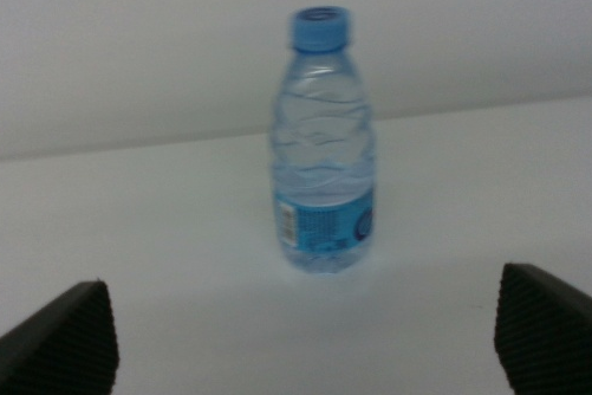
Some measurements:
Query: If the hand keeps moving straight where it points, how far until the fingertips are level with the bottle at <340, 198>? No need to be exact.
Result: Depth-wise, along the approach, the bottle at <340, 198> lies in front of the fingers by 18 cm.
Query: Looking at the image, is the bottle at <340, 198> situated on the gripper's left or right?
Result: To grasp the bottle at <340, 198>, the jaws have to slide right.
